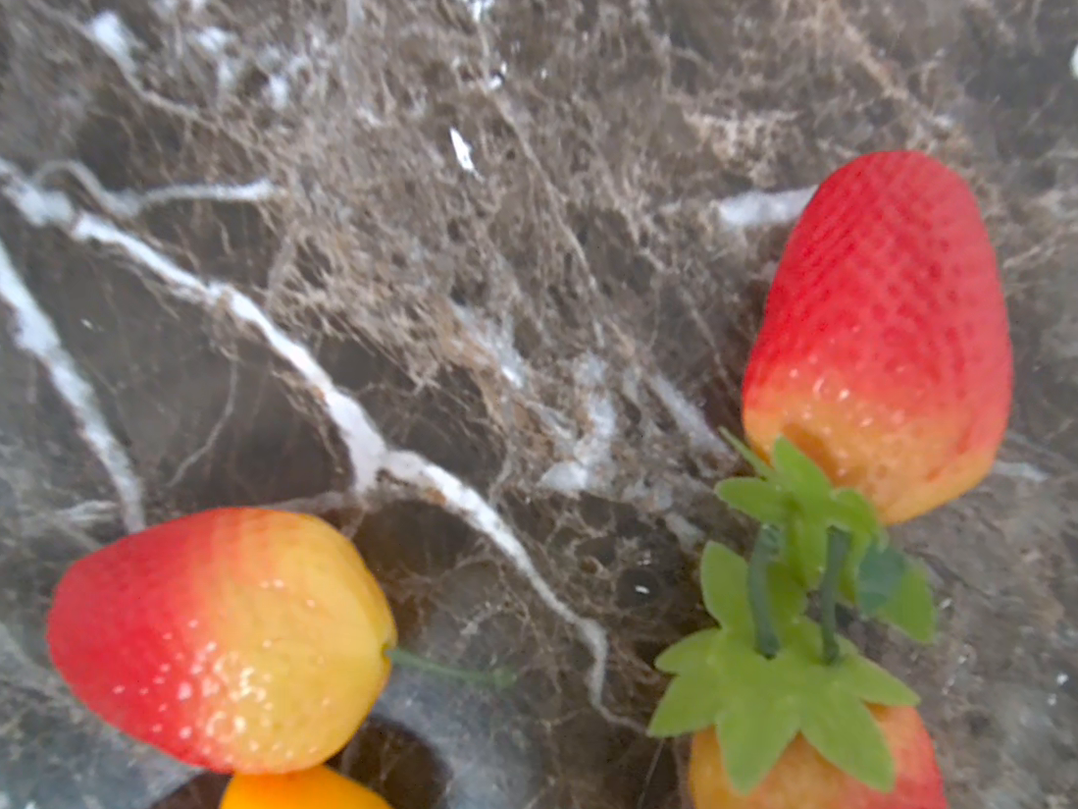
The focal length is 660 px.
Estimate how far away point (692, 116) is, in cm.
12.7
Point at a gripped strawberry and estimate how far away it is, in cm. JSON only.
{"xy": [219, 630], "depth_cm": 9.6}
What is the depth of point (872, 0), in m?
0.127
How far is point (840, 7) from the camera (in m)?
0.127
